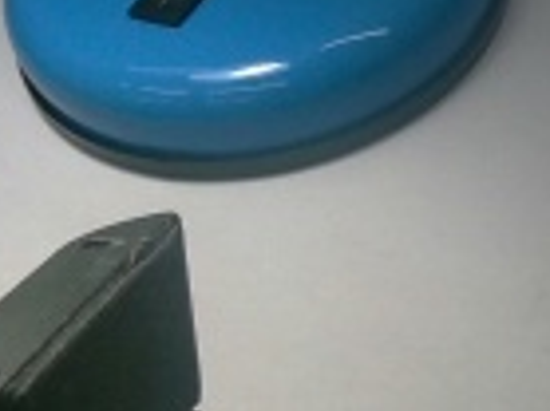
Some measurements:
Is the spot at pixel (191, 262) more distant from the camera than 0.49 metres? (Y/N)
N
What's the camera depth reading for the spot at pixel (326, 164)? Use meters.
0.219 metres
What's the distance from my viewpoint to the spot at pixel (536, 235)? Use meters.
0.189 metres
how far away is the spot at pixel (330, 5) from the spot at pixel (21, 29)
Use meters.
0.083 metres
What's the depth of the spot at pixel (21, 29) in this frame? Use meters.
0.246 metres
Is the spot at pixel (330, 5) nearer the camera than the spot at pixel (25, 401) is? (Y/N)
N
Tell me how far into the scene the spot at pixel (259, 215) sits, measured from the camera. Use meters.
0.214 metres
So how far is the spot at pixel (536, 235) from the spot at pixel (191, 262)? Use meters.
0.081 metres
